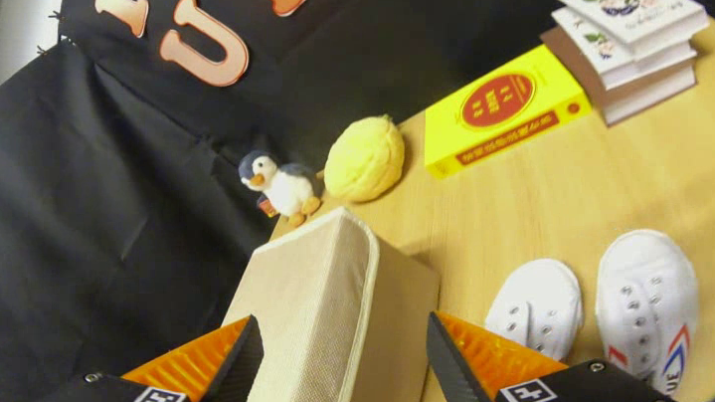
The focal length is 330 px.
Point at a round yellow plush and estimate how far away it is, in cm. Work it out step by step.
Pixel: (367, 150)
Endpoints: (327, 158), (404, 158)
Size in the image = 404 − 327 = 77 px
Real size ≈ 13.3 cm
Depth = focal length × real size ÷ size in the image = 330 × 13.3 ÷ 77 = 57.0 cm
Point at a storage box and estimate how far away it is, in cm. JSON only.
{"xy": [336, 295], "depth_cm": 24.5}
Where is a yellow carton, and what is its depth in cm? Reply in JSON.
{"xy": [526, 98], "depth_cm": 39.5}
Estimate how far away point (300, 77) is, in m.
0.80
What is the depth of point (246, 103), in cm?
93.2
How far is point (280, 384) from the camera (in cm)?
19.4
